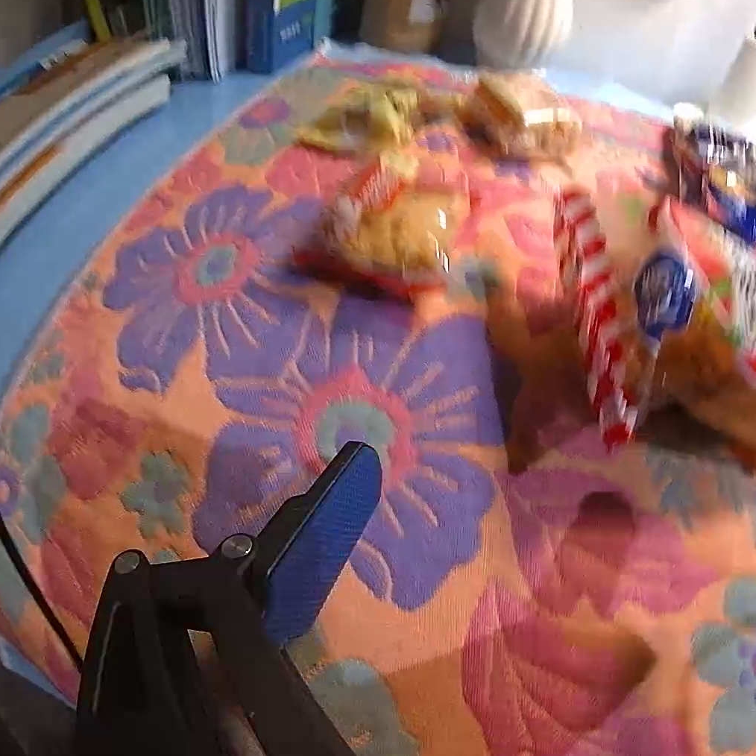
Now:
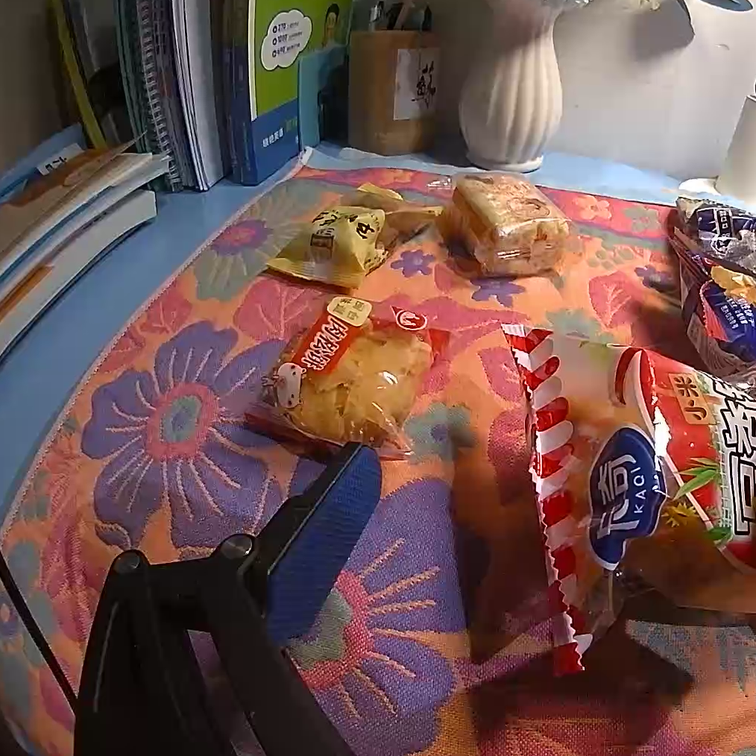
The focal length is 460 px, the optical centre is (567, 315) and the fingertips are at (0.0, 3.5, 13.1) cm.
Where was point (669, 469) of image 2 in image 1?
[700, 277]
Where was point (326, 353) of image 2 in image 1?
[381, 194]
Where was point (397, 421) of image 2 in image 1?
[445, 254]
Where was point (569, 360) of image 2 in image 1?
[605, 207]
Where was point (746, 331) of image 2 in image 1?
[739, 220]
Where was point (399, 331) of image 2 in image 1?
[440, 186]
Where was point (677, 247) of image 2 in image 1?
[675, 152]
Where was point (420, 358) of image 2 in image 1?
[461, 208]
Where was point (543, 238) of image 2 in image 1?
[560, 130]
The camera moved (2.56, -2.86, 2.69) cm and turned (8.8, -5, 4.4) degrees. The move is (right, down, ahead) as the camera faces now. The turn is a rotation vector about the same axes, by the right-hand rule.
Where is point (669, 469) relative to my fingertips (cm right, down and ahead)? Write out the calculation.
Match in image 1: (700, 277)
Lens distortion: too large to triangulate
Estimated depth ≈ 9.7 cm
Right of the camera ≈ 2.3 cm
Down from the camera ≈ 3.4 cm
From the fingertips = (right, down, depth) - fingertips = (2.3, 3.4, 9.7) - (0.0, 3.5, 13.1) = (2.3, -0.1, -3.4) cm
Between the fingers? maybe
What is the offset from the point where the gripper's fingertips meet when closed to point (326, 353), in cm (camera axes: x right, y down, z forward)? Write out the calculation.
Match in image 1: (381, 194)
Lens distortion: too large to triangulate
Estimated depth ≈ 14.5 cm
Right of the camera ≈ -8.5 cm
Down from the camera ≈ 1.3 cm
From the fingertips = (right, down, depth) - fingertips = (-8.5, 1.3, 14.5) - (0.0, 3.5, 13.1) = (-8.5, -2.2, 1.4) cm
Between the fingers? no
